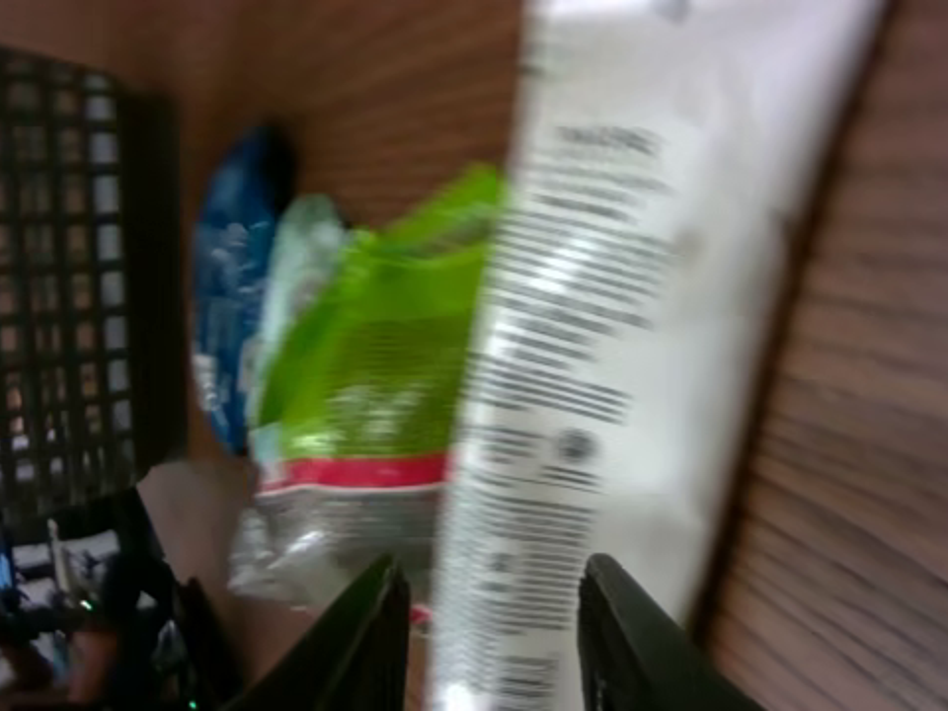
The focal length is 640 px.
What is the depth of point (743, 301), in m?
0.13
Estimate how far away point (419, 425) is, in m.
0.17
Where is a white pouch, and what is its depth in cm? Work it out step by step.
Position in the image: (686, 91)
Endpoints: (477, 323), (755, 372)
Size in the image = √((755 − 477)² + (372 − 323)²) = 282 px
Actual size ≈ 5.9 cm
Depth = focal length × actual size / size in the image = 640 × 5.9 / 282 = 13.4 cm
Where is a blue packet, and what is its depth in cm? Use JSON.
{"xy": [251, 180], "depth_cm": 31.1}
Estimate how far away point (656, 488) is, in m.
0.14
